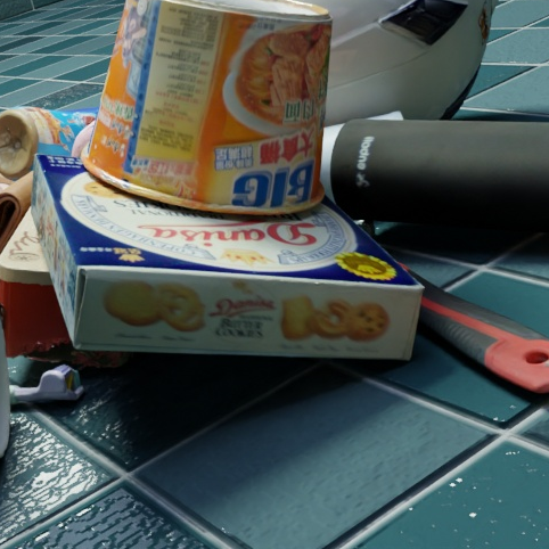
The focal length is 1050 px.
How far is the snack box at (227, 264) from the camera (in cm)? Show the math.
Edge pixels: (38, 244), (420, 308)
True span ≈ 21.8 cm
Span in pixels = √((420 − 38)² + (308 − 244)²) = 387 px
Distance = focal length × true span ÷ span in pixels = 1050 × 21.8 ÷ 387 = 59.1 cm
